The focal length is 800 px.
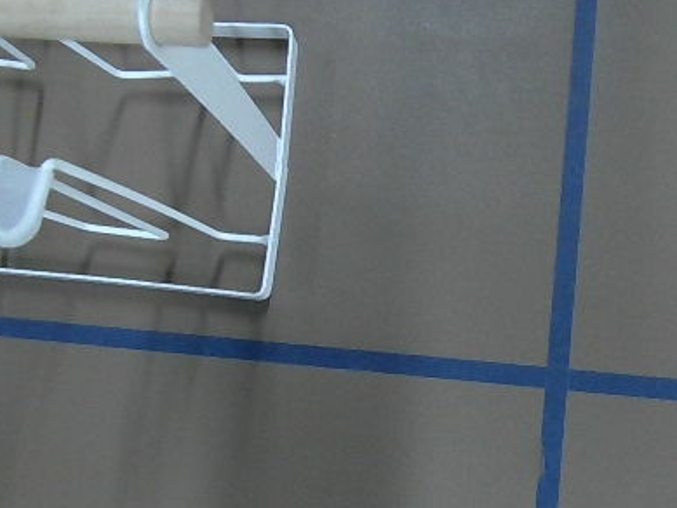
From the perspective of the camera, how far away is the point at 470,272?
0.376 metres

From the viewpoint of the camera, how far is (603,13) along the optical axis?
1.266 feet

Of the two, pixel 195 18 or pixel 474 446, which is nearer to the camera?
pixel 195 18

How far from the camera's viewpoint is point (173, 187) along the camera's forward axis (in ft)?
1.313

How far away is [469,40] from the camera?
0.392m

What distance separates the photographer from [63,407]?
1.283 feet

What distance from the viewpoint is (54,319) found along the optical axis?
398 mm

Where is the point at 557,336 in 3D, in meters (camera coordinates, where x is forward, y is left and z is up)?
(0.366, -0.101, -0.038)

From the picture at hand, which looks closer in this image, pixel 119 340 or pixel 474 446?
pixel 474 446

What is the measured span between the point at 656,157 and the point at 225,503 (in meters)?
0.258

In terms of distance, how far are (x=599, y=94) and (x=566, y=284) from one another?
9.1cm

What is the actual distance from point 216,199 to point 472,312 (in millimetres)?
135

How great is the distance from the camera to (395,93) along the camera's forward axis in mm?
393

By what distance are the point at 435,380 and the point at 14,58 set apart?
0.269 meters

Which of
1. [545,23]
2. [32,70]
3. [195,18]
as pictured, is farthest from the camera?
[32,70]

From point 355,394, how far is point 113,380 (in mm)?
118

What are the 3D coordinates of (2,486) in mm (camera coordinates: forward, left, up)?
(389, 164, -113)

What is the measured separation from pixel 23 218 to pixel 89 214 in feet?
0.546

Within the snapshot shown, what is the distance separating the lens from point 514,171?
1.247 ft

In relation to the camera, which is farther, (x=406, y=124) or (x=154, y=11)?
(x=406, y=124)

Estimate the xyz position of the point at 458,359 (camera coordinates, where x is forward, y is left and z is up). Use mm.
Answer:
(370, -56, -49)

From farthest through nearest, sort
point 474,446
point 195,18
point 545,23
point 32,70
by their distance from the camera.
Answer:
point 32,70, point 545,23, point 474,446, point 195,18

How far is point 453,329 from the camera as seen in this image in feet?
1.223
